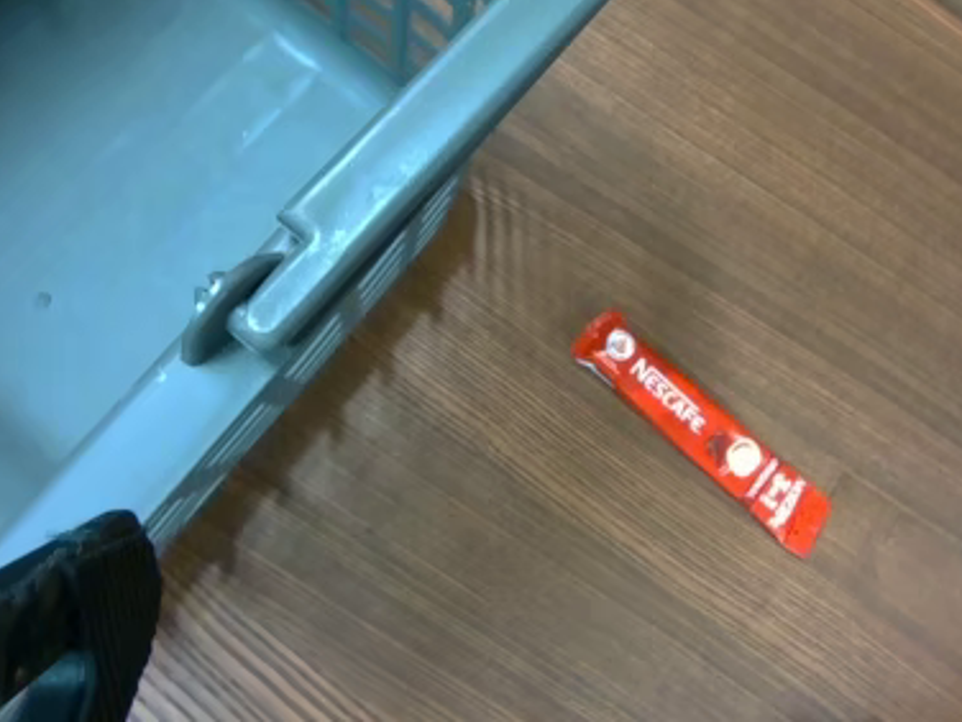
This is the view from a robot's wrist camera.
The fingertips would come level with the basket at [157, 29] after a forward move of 14 in.
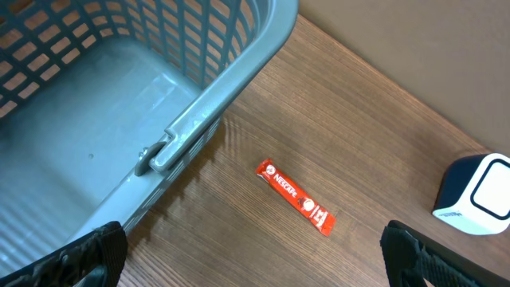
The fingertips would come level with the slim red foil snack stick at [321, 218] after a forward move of 10 in.
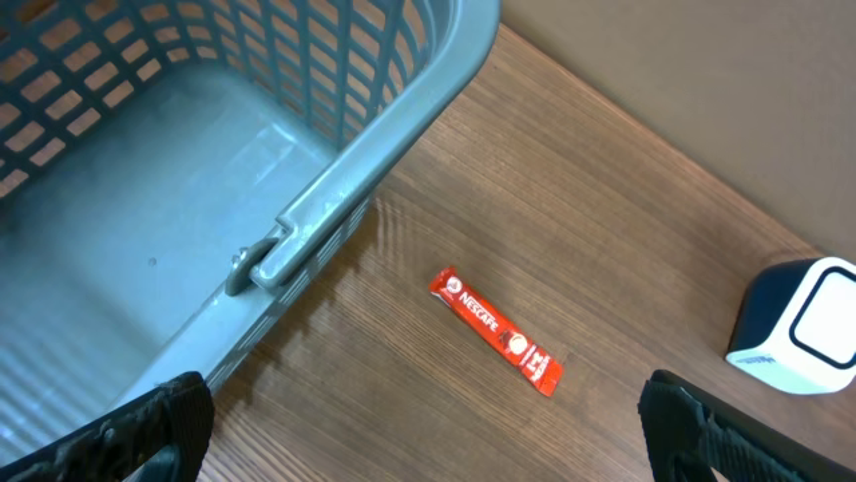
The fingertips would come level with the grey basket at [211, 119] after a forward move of 13 in.
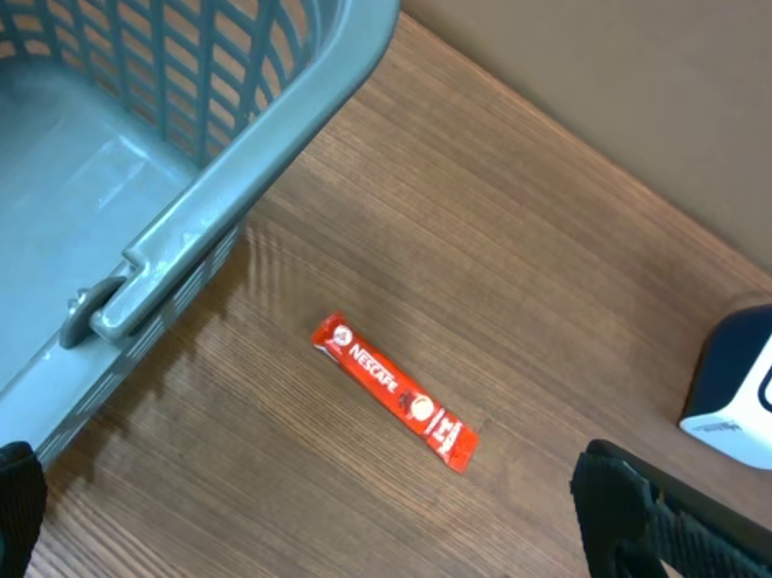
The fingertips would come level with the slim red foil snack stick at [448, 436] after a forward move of 10 in.
